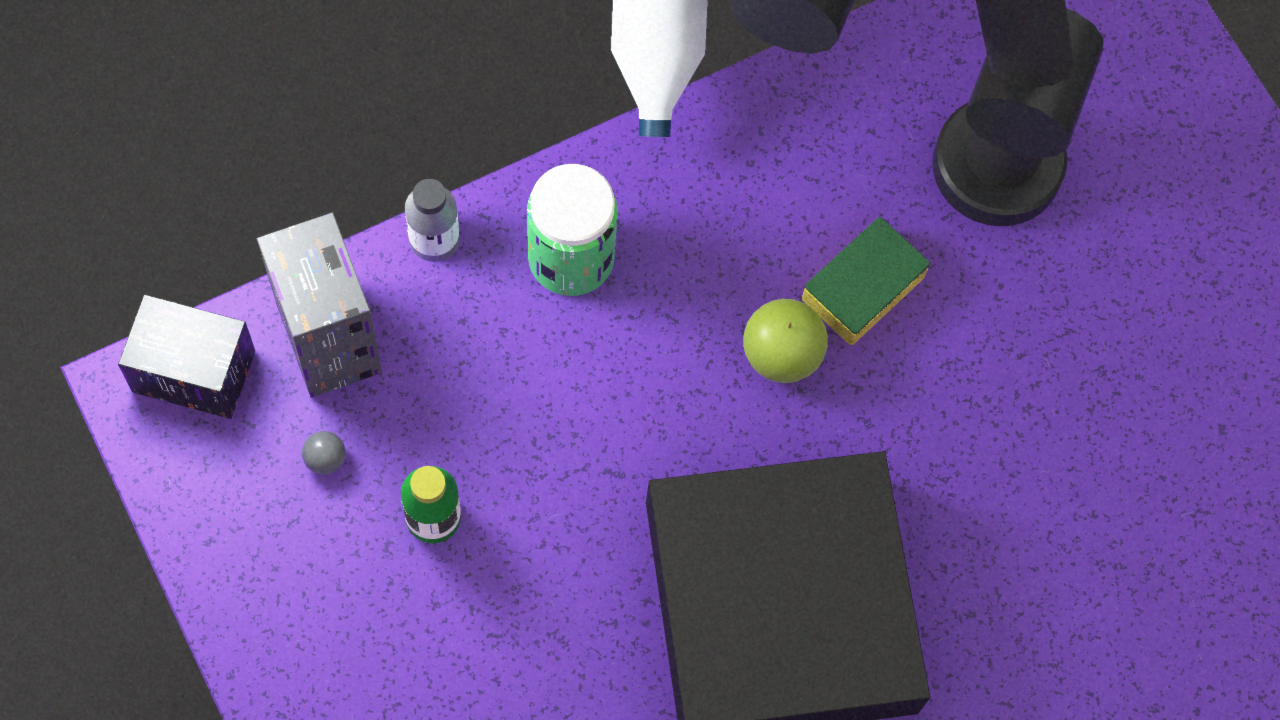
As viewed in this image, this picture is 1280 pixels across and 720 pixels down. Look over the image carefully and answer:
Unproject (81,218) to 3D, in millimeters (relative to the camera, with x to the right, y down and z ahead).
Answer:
(-743, -188, 3094)

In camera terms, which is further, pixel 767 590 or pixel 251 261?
pixel 251 261

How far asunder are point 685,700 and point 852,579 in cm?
18.3

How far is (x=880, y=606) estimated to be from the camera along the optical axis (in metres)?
2.034

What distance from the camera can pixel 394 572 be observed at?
2103 mm

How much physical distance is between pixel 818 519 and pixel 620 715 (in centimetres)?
24.8

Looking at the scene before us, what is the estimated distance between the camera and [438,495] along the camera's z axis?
202.0 cm

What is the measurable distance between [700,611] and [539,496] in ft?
0.666

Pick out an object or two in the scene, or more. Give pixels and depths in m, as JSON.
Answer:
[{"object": "jar", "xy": [571, 229], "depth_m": 2.080}, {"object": "bottle", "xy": [432, 221], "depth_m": 2.132}]

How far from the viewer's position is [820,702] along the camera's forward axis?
6.572 ft

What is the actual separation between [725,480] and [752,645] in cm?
15.1

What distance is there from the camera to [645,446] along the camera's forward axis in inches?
84.78

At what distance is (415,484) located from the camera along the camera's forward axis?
2022 mm

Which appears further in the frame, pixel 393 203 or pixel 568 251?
pixel 393 203

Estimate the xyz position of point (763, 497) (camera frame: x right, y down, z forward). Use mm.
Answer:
(110, 122, 2064)

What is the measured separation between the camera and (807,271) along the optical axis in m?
2.220

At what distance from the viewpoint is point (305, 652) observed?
2.075 m

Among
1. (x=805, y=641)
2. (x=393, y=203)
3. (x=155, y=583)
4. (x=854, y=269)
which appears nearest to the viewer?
(x=805, y=641)
